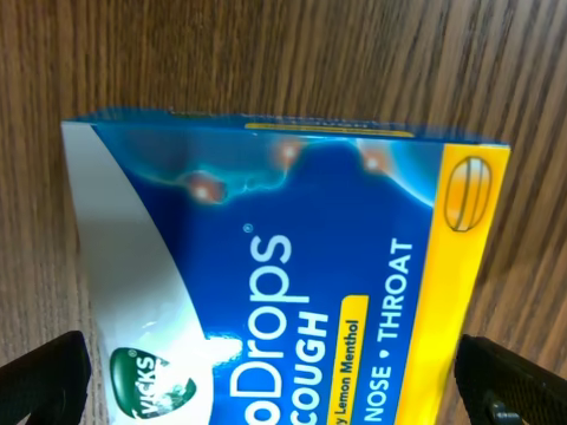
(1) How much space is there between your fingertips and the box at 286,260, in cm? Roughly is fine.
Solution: 3
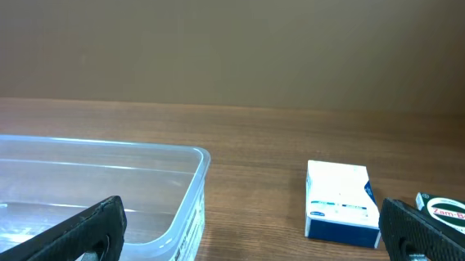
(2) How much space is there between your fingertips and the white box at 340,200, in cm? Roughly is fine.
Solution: 24
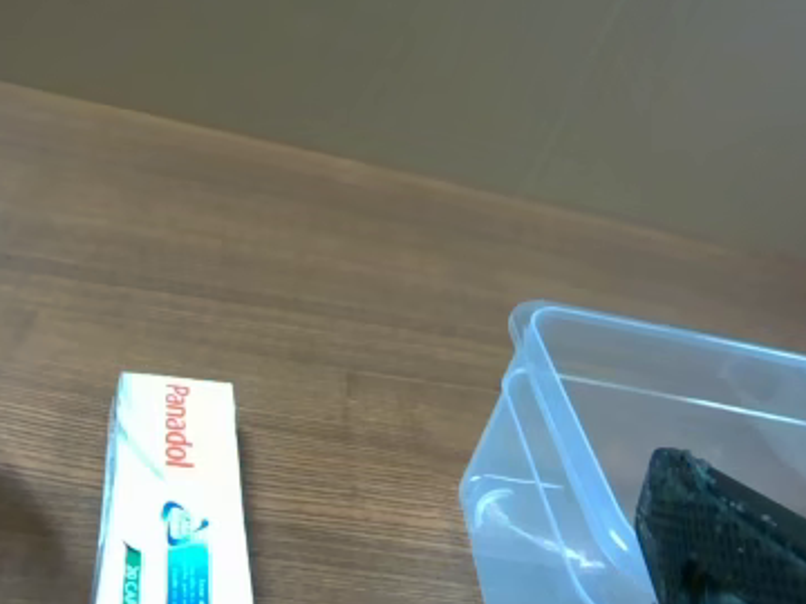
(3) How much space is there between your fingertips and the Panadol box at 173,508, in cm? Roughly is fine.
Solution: 18
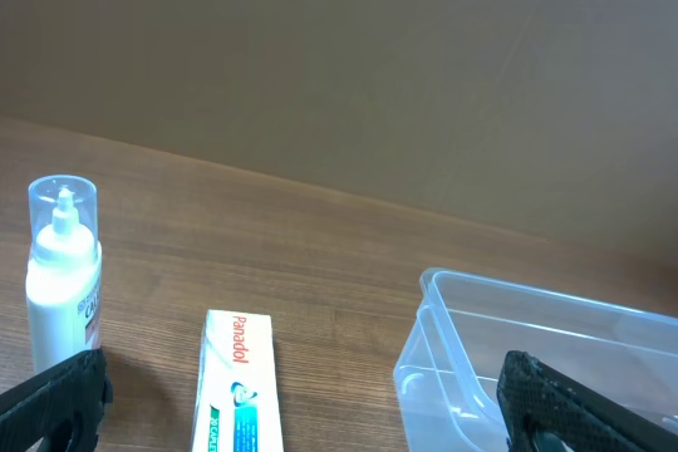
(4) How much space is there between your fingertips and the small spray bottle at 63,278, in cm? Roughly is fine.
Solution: 16
